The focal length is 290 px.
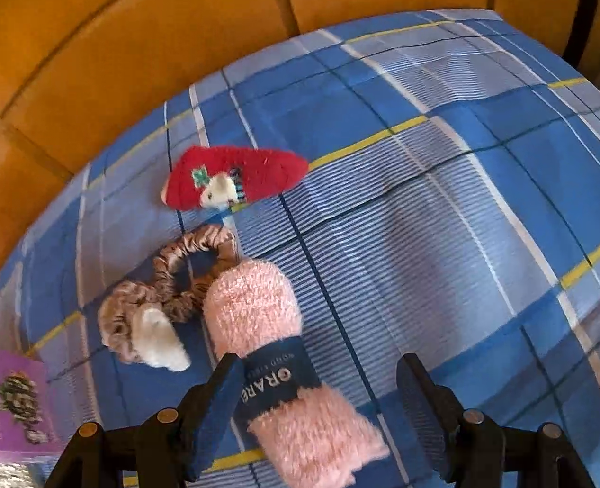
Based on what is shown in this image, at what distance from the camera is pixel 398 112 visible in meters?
0.204

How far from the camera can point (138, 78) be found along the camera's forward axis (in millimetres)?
284

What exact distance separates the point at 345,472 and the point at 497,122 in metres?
0.255

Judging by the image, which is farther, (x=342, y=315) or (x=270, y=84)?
(x=270, y=84)

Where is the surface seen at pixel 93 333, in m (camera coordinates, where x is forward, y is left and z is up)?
(0.198, 0.182, -0.071)

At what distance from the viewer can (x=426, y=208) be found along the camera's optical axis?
0.166 metres

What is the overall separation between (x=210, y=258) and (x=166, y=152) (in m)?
0.140

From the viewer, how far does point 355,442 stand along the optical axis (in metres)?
0.094

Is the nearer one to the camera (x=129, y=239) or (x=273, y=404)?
(x=273, y=404)

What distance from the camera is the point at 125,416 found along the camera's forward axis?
0.525ft

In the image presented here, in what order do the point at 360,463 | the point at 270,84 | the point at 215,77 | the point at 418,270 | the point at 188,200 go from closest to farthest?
1. the point at 360,463
2. the point at 418,270
3. the point at 188,200
4. the point at 270,84
5. the point at 215,77

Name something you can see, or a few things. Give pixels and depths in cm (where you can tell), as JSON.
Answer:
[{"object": "bedsheet", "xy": [468, 233], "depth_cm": 15.3}, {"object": "fuzzy pink roll", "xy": [278, 351], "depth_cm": 11.7}, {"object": "scrunchies", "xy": [174, 280], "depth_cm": 18.6}, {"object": "navy band", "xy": [273, 384]}, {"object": "red fluffy sock", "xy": [235, 176], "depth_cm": 18.2}]

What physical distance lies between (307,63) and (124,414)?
35.4 centimetres

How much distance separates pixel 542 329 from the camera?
11.7 cm

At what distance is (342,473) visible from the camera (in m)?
0.088

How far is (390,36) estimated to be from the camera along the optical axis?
259mm

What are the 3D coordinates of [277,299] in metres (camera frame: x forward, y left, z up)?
(0.133, 0.010, -0.025)

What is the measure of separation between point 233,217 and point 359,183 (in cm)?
8.9
